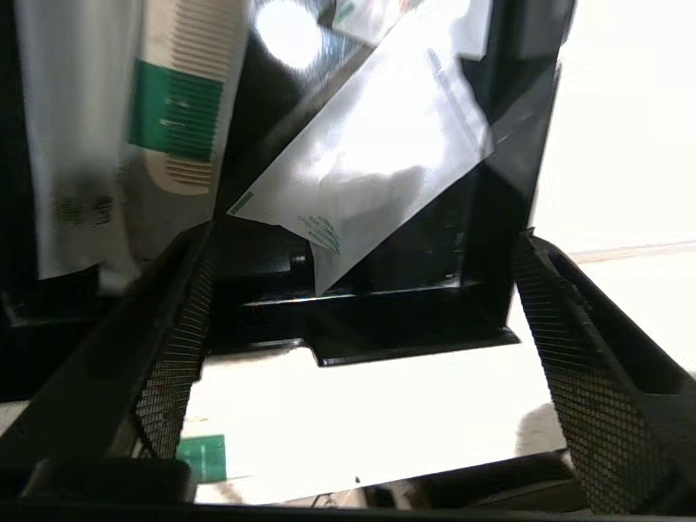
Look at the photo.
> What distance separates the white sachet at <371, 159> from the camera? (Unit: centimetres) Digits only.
17.6
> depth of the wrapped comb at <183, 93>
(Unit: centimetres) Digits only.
16.4
